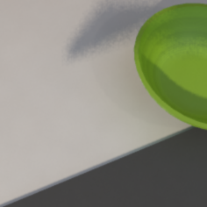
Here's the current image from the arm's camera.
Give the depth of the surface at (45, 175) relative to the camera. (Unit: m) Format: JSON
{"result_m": 0.278}
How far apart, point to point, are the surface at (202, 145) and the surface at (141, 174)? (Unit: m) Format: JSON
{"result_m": 0.047}
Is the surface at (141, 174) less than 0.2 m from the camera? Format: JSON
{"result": false}
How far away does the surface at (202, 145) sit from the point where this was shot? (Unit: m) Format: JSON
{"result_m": 0.306}
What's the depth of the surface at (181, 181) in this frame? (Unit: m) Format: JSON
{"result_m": 0.290}
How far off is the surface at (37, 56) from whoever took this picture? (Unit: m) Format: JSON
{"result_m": 0.322}
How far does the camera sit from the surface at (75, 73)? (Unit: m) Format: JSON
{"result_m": 0.321}
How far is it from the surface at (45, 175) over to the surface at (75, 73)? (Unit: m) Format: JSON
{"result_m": 0.080}
